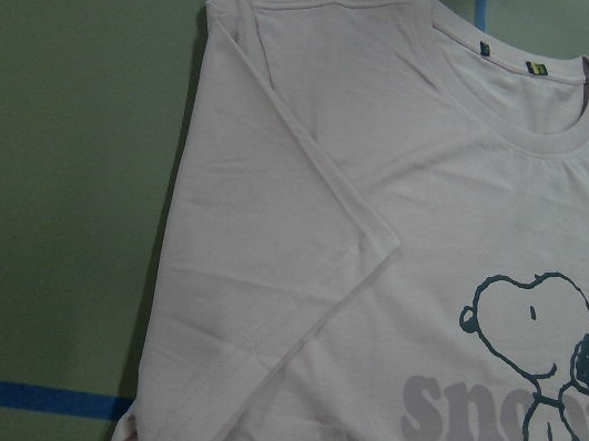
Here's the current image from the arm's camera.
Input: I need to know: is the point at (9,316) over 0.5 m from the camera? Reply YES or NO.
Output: NO
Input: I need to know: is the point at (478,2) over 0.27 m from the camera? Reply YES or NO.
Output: YES
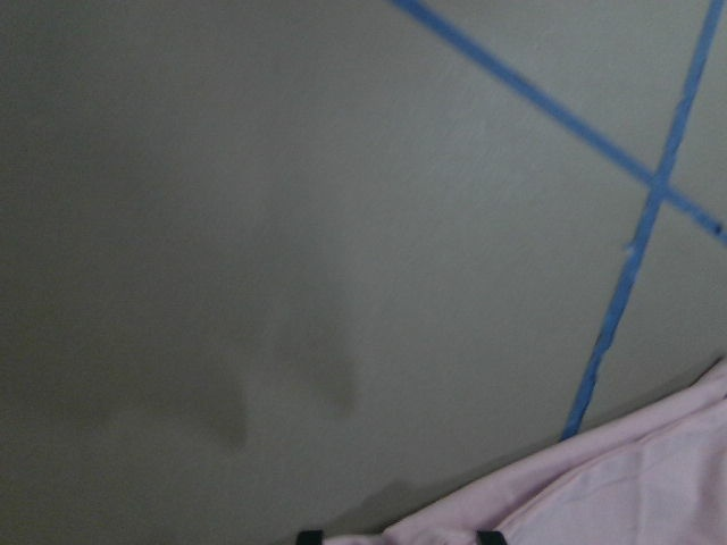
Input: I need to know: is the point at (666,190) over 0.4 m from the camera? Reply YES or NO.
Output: NO
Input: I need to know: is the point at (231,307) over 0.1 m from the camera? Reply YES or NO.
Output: YES
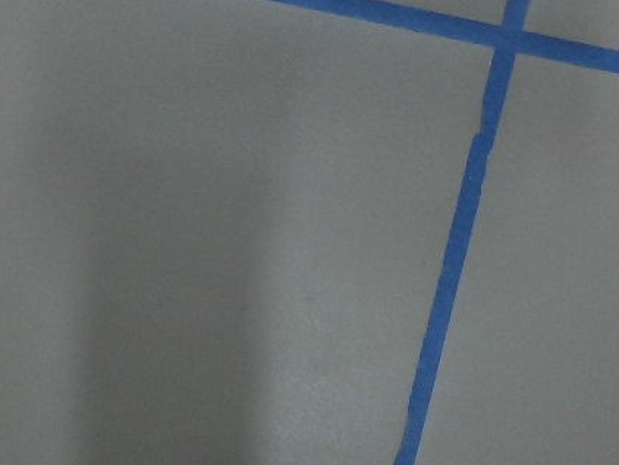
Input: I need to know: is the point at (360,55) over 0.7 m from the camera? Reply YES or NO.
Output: NO
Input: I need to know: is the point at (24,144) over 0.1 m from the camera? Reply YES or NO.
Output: YES
